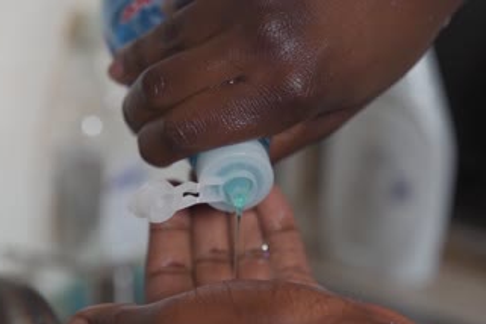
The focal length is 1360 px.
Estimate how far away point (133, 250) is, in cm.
106.1
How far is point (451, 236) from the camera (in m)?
1.29
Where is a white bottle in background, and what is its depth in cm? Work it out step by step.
Pixel: (389, 183)
Edge pixels: (371, 277), (429, 53)
Apparent size = sqrt((429 - 371)**2 + (277 - 53)**2) = 231 px
True size ~ 20.0 cm
Depth = focal length * true size / apparent size = 1360 * 20.0 / 231 = 117.7 cm
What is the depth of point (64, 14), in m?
1.01
